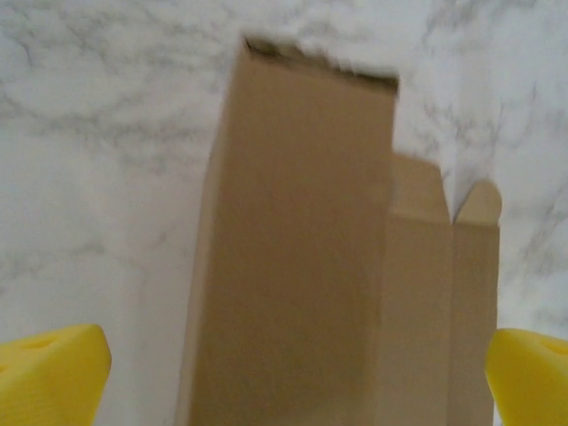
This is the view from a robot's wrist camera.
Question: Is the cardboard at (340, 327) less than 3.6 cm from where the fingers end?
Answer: yes

